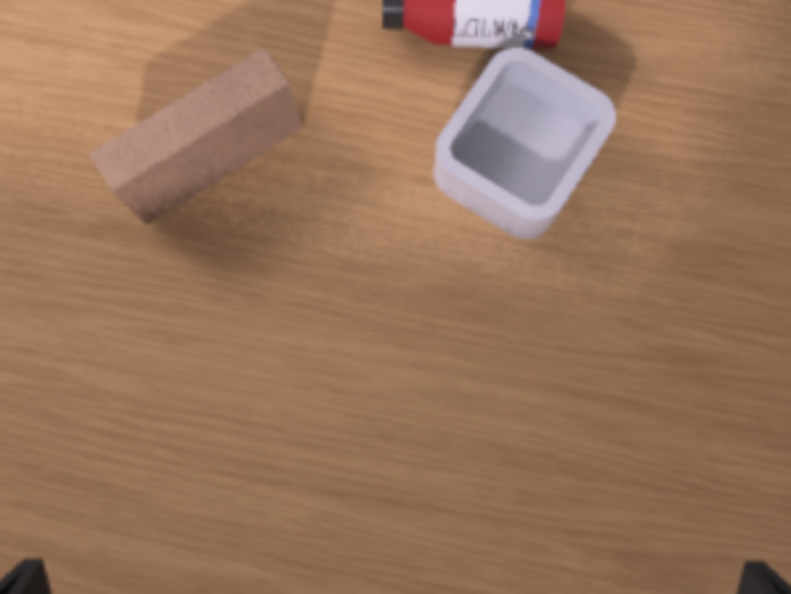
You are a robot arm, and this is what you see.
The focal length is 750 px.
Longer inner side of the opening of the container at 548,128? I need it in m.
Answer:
0.074 metres
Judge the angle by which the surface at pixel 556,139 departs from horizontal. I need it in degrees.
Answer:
0 deg
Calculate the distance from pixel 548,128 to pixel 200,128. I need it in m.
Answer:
0.208 metres
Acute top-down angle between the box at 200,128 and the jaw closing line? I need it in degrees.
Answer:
34 deg
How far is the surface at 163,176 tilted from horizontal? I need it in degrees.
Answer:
89 deg
